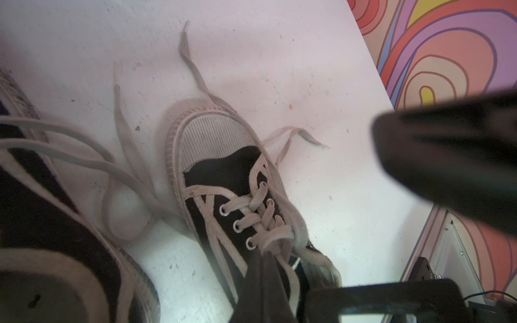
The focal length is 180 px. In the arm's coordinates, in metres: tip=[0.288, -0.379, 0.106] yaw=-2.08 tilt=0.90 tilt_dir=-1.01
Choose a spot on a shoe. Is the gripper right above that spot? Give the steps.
Shoe: at (241, 214)
Spot straight below the gripper: (228, 249)
Error right in the picture ≈ 0.012 m
Error up in the picture ≈ 0.023 m
Picture right, in the arm's axes = (cos(yaw), sin(yaw)) = (cos(-2.08), sin(-2.08)) = (-0.487, -0.873)
Picture up, in the arm's axes = (-sin(yaw), cos(yaw)) = (0.873, -0.487)
Move = error right * picture right + error up * picture up = 0.012 * (-0.487, -0.873) + 0.023 * (0.873, -0.487) = (0.014, -0.022) m
New position = tip + move = (0.288, -0.379) + (0.014, -0.022) = (0.302, -0.401) m
Distance to move = sqrt(0.014^2 + (-0.022)^2) = 0.026 m
Lined up (within 0.02 m)? 0.026 >= 0.02, so no
